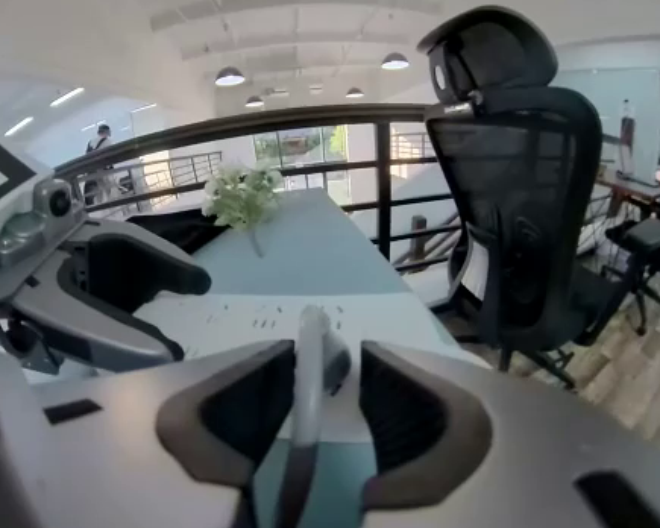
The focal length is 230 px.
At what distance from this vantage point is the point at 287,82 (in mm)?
4931

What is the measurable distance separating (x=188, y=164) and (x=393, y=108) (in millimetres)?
5366

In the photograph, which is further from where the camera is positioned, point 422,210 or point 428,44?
point 422,210

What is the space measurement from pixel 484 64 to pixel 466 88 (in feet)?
0.20

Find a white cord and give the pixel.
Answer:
[310,384]

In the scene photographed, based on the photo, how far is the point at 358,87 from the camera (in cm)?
521.2

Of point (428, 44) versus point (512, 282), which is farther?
point (512, 282)

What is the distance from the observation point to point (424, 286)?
4.239 ft

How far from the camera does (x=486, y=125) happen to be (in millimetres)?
356

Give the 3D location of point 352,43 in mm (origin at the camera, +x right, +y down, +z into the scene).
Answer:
(522, -4974, 3735)

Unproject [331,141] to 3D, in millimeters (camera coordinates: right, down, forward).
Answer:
(38, -3318, 5653)

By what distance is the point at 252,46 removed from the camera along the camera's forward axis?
342.1 cm

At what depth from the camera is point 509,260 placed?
20.02 inches

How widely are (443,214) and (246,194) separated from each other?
296.0 centimetres

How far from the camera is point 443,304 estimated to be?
113.5 cm

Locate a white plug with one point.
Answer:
[311,352]

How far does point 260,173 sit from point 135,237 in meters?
0.36

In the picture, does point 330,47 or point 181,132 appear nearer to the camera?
point 181,132

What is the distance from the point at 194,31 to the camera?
2.59 m
